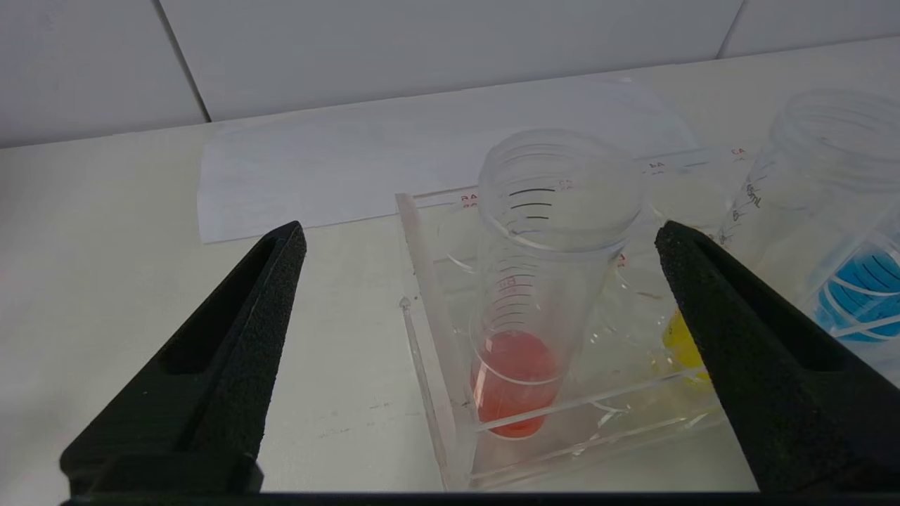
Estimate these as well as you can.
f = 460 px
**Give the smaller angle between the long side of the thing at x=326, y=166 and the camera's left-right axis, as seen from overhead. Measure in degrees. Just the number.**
15

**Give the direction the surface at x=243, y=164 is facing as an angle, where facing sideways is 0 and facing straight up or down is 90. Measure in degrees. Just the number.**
87

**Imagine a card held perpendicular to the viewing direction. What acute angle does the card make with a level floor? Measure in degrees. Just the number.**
39

